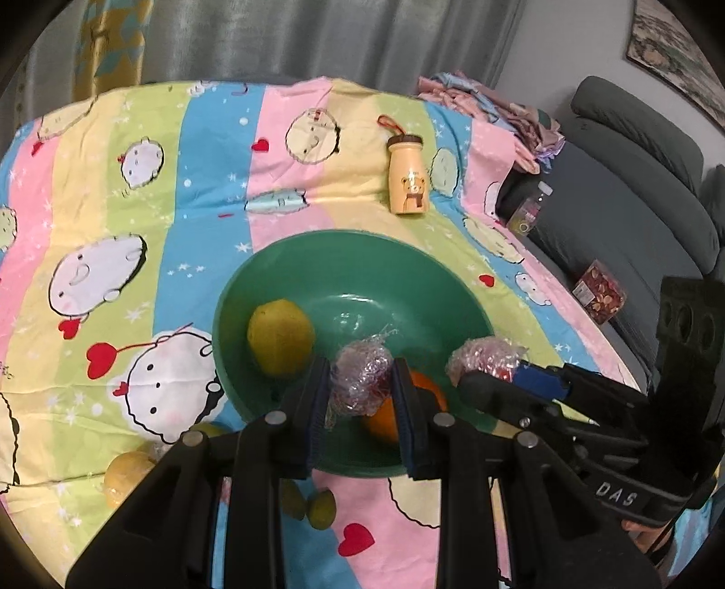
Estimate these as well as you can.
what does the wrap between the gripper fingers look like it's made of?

It looks like thin clear plastic film.

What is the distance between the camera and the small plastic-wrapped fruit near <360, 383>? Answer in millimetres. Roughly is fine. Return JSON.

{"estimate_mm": 110}

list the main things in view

A black gripper, a green bowl, yellow and orange fruit, plastic-wrapped items, small green fruits, a peach-colored bottle, a clear bottle, a striped cartoon cloth, a pile of fabric, a dark couch, a curtain and a wall picture.

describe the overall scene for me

A black two-finger gripper is reaching over a round container on a bed or similar surface covered in a colorful striped cartoon cloth. Fruit-like items and something in clear crinkled wrap are in and around the container. A dark grey couch with some items on it is off to the right.

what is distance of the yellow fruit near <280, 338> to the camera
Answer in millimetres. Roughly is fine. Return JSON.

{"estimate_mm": 195}

